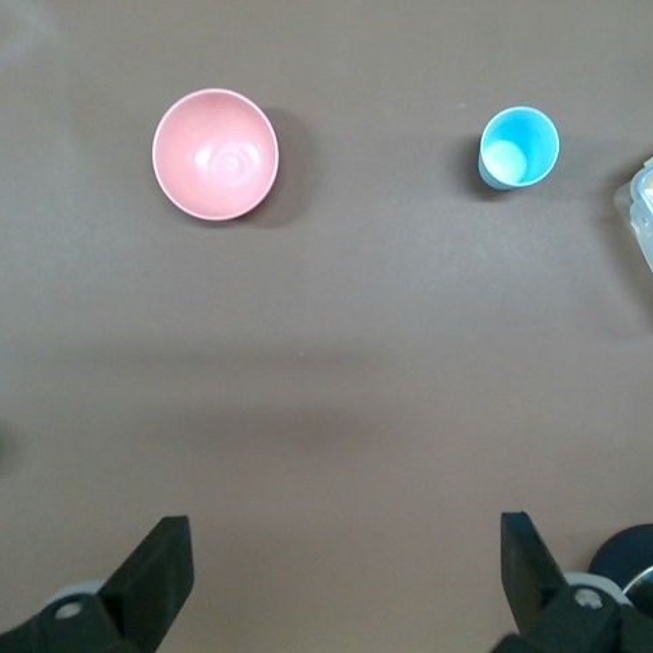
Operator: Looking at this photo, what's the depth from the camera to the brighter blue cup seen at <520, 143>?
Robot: Maybe 57.5 cm.
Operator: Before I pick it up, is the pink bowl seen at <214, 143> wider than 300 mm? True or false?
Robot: false
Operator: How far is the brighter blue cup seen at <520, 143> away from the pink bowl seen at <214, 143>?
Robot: They're about 33.7 cm apart.
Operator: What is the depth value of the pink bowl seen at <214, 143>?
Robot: Estimated at 58.0 cm.
